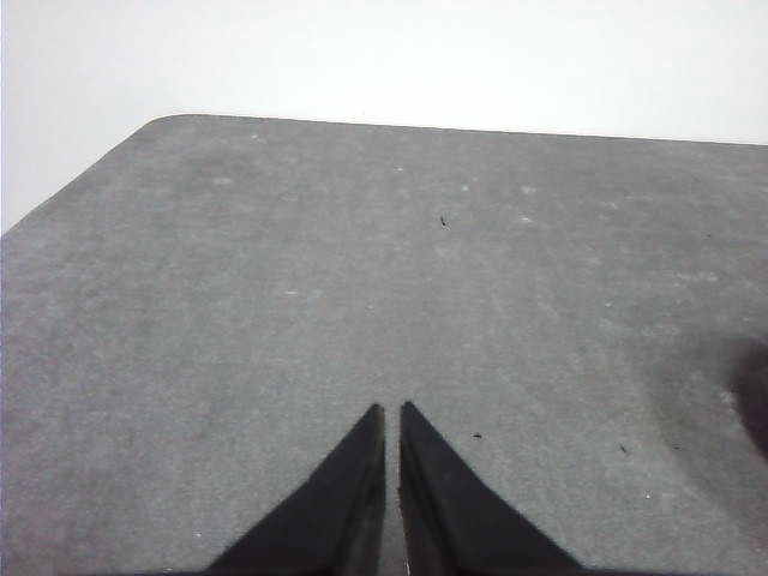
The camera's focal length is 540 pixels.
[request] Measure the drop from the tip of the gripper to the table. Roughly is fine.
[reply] 12 cm.
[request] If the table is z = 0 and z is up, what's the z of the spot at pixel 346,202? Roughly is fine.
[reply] 0 cm.
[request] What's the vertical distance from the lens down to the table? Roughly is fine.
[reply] 21 cm.
